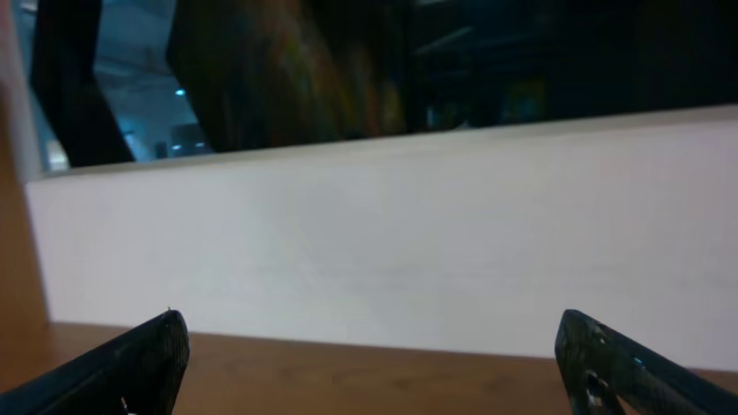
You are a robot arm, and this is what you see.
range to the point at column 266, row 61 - 774 mm
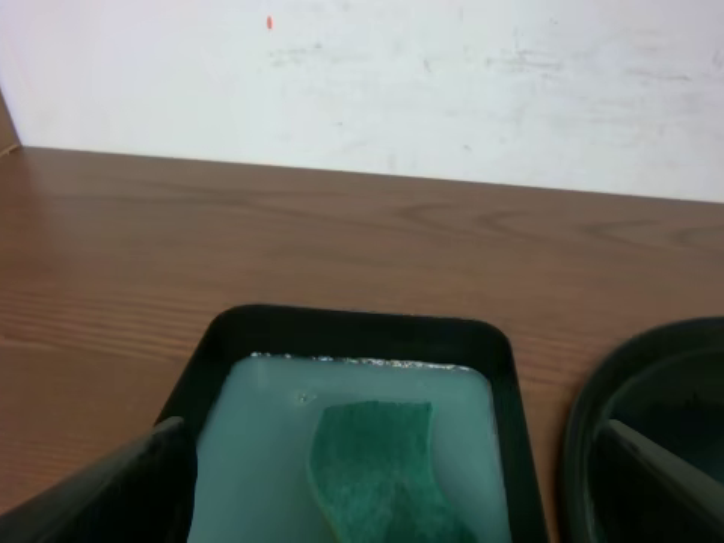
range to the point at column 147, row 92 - 597 mm
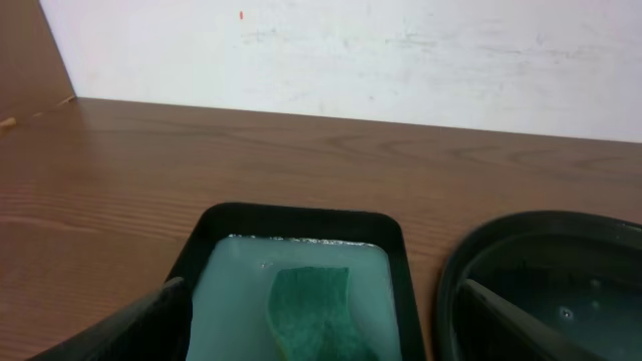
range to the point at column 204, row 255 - 301 mm
